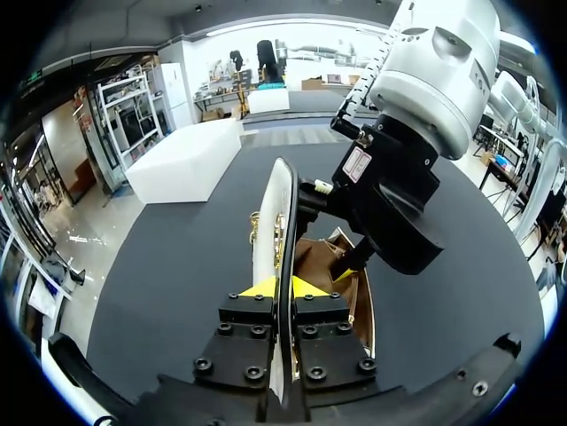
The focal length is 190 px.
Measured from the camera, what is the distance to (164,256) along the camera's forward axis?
1.255ft

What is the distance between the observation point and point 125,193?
245.2 centimetres

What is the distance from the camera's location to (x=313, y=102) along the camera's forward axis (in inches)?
62.15

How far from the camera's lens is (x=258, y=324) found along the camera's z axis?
0.074 metres

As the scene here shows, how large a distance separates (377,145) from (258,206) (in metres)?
0.391

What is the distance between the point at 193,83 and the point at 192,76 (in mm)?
233

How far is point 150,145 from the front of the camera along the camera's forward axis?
296.3 centimetres

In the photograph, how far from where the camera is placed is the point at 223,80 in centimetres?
427.0

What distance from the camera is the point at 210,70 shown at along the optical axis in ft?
13.142

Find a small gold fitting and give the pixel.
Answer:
(257, 229)

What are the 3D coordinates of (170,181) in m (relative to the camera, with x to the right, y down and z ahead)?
(-0.338, -0.091, 0.486)

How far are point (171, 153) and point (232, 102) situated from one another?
519.3cm

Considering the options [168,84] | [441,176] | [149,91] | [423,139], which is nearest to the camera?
[423,139]

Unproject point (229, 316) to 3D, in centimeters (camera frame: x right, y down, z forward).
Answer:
(-2.5, 4.8, 7.5)

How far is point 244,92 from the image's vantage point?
4271 mm

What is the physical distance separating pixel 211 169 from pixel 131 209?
2.501 meters

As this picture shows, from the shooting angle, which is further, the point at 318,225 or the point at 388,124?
the point at 318,225

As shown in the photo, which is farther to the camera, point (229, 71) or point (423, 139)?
point (229, 71)
